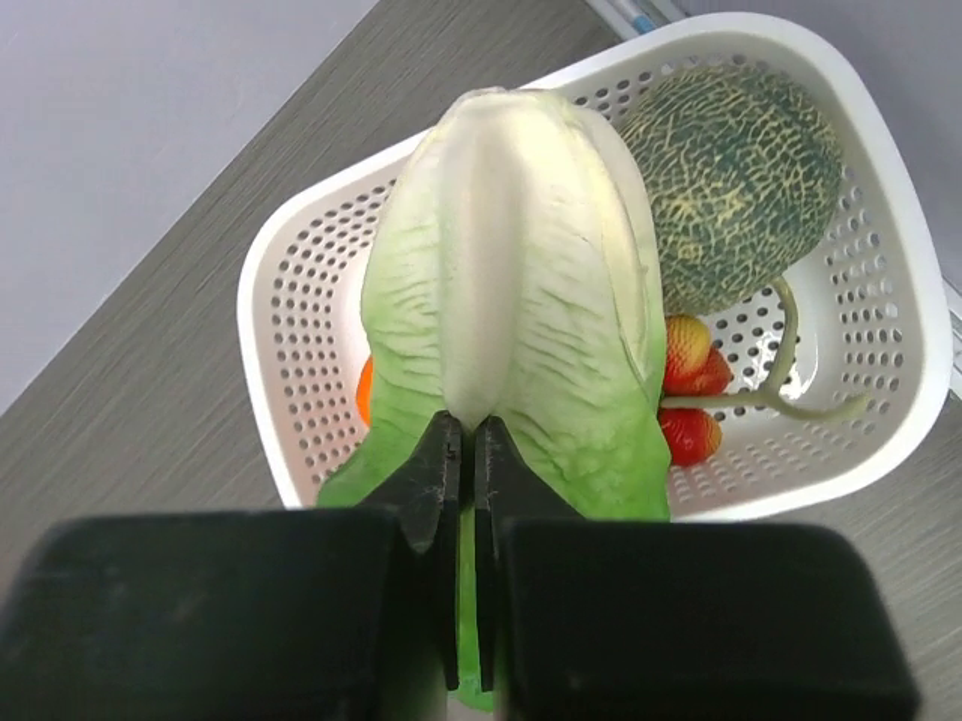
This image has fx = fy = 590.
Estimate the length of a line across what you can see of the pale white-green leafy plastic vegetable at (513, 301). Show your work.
True span ≈ 8.1 cm
Endpoints: (362, 295), (661, 308)
Span in pixels = √((661 - 362)² + (308 - 295)²) = 299 px
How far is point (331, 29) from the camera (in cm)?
42.7
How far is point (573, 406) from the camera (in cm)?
14.6
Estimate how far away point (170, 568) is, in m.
0.033
